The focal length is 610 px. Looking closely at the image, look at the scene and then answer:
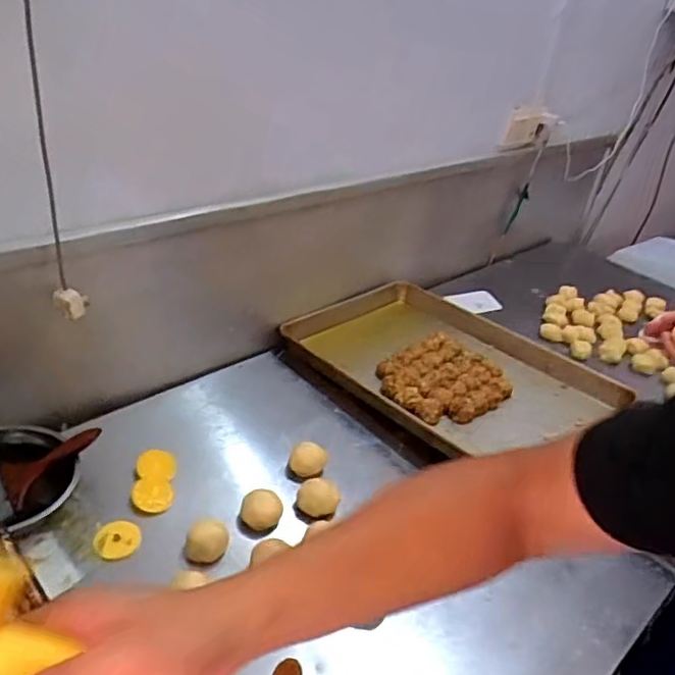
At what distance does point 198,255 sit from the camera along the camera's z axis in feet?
3.364

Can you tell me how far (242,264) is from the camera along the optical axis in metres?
1.115

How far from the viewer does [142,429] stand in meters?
0.967

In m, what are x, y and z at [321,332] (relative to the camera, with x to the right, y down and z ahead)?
(-0.032, -0.009, 1.255)

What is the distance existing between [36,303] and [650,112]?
1.814m

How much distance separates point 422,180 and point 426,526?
975mm

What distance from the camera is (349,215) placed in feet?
3.996

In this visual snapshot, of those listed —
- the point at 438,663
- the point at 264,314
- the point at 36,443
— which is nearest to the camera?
the point at 438,663

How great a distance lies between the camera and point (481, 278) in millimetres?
1688

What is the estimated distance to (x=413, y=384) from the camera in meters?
1.105

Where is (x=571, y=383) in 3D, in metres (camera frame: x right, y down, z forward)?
(0.449, 0.089, 1.173)

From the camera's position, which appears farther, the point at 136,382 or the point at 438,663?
the point at 136,382

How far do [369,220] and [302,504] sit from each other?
0.634 metres

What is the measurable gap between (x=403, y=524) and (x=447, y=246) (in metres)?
1.193

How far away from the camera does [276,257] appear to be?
1.178 meters

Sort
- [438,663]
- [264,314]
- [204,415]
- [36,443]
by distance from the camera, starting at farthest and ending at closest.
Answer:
1. [264,314]
2. [204,415]
3. [36,443]
4. [438,663]

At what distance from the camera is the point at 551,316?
139.7 centimetres

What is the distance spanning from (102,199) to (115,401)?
1.205 feet

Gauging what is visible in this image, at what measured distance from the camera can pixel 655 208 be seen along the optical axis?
7.299 ft

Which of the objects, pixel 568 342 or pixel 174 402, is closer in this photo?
pixel 174 402

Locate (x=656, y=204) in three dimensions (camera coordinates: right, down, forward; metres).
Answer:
(1.147, -0.479, 2.199)

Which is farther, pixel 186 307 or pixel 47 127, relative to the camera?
pixel 186 307

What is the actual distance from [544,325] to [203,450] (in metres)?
0.800
